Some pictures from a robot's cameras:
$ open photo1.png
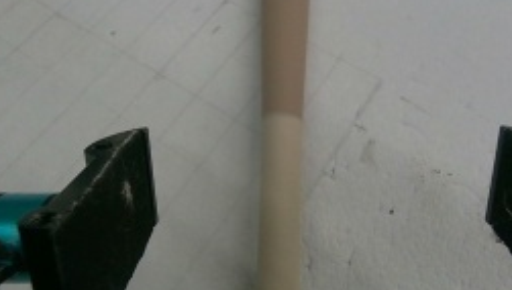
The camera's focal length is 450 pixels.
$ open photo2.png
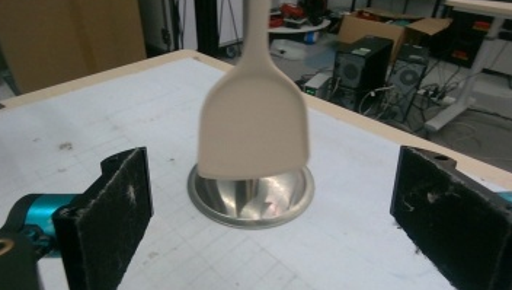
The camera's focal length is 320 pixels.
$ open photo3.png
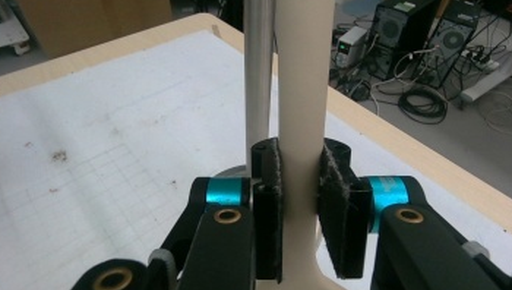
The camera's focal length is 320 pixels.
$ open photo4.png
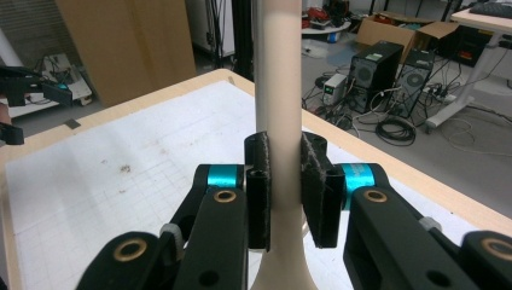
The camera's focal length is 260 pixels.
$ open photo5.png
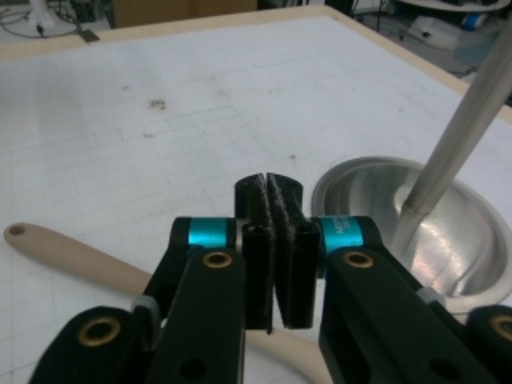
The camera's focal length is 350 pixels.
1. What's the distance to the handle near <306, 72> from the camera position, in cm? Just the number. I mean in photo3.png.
8.9
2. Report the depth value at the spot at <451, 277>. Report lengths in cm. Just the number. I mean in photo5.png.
23.5
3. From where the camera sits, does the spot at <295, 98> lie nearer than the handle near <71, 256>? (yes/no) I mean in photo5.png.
no
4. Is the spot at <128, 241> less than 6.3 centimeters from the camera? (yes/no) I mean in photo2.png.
no
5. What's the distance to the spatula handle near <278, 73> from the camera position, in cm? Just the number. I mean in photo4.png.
9.8
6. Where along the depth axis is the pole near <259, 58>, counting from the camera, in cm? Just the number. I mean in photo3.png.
19.9
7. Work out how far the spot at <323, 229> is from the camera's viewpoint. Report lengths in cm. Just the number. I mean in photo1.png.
15.4
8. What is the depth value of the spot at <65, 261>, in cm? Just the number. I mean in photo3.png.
31.3
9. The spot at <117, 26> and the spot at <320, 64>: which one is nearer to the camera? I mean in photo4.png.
spot at <117, 26>
